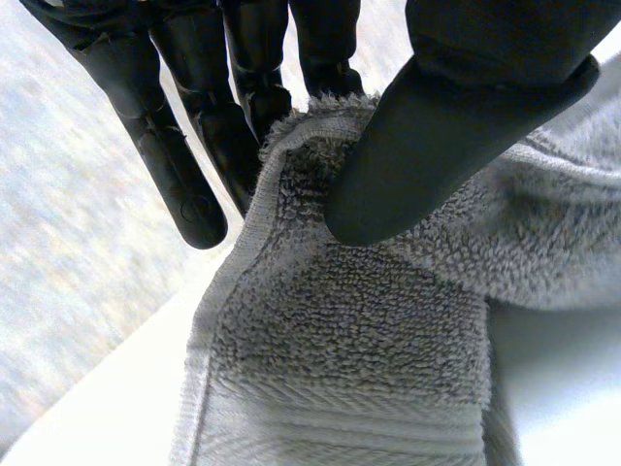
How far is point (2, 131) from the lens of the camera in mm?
568

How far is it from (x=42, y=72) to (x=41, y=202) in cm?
20.1

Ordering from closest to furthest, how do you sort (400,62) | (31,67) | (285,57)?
(31,67) < (285,57) < (400,62)

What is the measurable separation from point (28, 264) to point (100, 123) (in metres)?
0.25

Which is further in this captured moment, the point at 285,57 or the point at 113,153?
the point at 285,57

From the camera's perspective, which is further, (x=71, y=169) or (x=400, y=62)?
(x=400, y=62)

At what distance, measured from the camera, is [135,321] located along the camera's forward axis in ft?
2.24

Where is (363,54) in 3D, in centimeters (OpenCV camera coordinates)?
(11.6, -40.7, 85.0)

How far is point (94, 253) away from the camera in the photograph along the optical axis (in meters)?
0.64

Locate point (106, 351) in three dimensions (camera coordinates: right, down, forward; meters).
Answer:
(-0.360, 0.203, 0.663)

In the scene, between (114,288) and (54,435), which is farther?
(114,288)

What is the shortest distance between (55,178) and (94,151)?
0.07 m

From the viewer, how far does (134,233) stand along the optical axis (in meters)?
0.67

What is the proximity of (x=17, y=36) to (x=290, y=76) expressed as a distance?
448 millimetres

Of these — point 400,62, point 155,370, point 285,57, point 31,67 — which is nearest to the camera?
point 155,370

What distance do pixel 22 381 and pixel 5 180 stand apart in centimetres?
32.2

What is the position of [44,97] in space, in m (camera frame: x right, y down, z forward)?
(-0.417, -0.216, 0.588)

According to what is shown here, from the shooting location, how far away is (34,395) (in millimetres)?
620

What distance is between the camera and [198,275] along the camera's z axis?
2.383ft

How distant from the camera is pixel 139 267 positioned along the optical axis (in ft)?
2.22

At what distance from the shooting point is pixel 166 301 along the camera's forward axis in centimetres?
70.3

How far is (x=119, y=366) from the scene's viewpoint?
596 mm

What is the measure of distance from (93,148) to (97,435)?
43.5 cm
